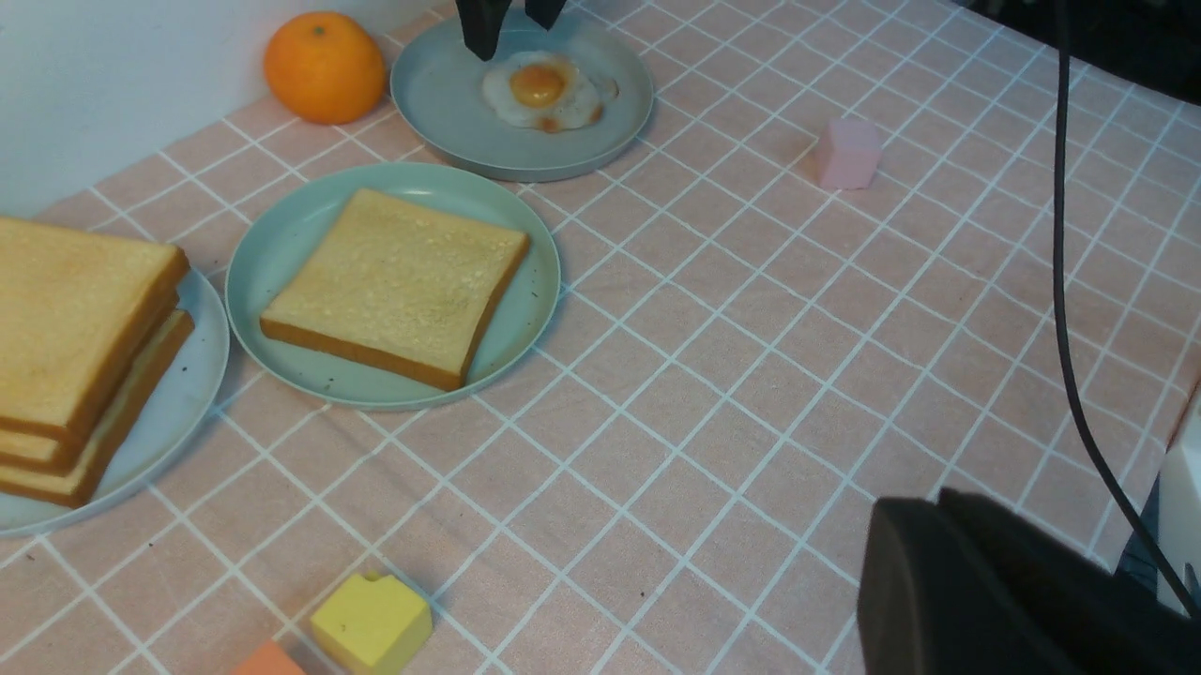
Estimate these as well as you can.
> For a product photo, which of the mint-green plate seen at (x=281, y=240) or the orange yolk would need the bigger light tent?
The mint-green plate.
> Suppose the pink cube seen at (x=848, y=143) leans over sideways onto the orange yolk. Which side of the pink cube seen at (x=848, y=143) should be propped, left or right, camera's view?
Left.
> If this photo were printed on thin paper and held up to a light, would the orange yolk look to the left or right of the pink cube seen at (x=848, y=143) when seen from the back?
Right.
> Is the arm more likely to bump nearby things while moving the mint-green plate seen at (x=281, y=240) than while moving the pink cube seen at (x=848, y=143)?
Yes.
